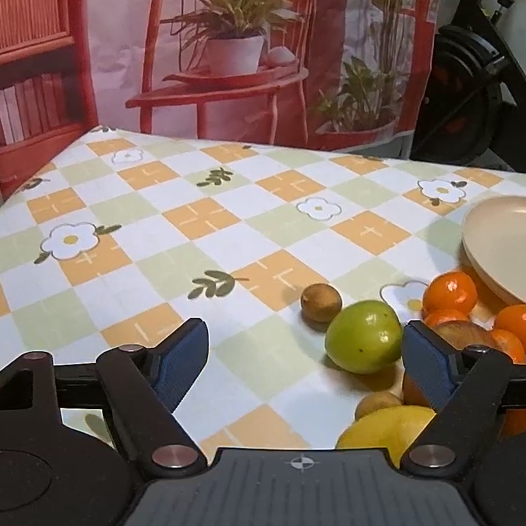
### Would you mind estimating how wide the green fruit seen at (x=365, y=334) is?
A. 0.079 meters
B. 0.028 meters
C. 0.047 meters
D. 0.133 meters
C

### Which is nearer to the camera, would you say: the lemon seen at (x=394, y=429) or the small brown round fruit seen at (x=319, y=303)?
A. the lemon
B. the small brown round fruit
A

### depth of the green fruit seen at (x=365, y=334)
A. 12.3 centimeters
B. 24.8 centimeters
B

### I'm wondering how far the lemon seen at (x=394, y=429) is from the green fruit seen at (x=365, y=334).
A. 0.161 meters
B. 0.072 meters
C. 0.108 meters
B

